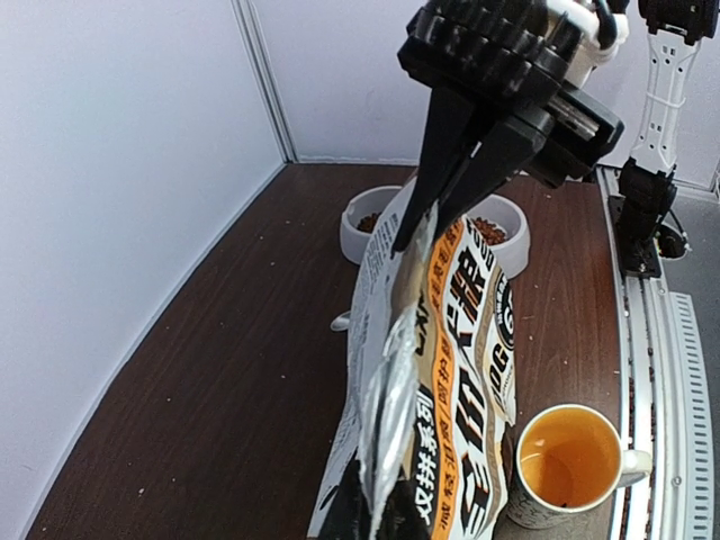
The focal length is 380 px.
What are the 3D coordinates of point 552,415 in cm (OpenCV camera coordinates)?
(14.7, 10.8, 26.8)

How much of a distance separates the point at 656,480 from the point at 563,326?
23.0 centimetres

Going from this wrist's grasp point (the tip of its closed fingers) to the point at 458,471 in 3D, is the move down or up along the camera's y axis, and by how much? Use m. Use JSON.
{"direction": "down", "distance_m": 0.026}

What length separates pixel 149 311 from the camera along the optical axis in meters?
0.600

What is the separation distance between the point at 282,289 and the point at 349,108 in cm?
45.8

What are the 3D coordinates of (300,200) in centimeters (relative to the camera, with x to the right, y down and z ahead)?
(-14.2, -16.6, 75.9)

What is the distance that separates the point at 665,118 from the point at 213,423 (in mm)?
695

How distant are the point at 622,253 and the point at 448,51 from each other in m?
0.513

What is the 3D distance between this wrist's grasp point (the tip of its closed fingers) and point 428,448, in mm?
37

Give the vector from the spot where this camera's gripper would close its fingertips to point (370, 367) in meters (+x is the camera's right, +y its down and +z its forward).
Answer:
(-0.001, -0.028, 0.014)

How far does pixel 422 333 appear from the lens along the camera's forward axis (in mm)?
160

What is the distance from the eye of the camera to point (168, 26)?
0.517 metres

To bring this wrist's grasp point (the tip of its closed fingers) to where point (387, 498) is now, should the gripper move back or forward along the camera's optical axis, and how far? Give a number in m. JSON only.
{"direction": "back", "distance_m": 0.021}

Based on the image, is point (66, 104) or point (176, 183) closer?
point (66, 104)

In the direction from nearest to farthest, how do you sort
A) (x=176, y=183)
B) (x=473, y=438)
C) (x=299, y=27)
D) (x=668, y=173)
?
(x=473, y=438), (x=668, y=173), (x=176, y=183), (x=299, y=27)

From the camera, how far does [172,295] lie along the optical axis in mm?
630

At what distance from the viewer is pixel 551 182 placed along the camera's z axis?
177mm

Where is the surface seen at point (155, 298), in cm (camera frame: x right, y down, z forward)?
(-39.0, 3.1, 61.5)

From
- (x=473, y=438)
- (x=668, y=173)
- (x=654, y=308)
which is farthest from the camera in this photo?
(x=654, y=308)

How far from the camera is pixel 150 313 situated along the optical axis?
60.3cm

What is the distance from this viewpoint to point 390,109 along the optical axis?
0.760 meters

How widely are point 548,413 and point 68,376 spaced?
642 mm

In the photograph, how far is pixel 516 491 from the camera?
246 mm

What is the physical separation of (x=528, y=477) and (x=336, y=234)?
1.594 ft

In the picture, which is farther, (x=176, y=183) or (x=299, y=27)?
(x=299, y=27)

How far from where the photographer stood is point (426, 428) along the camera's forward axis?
5.13 inches
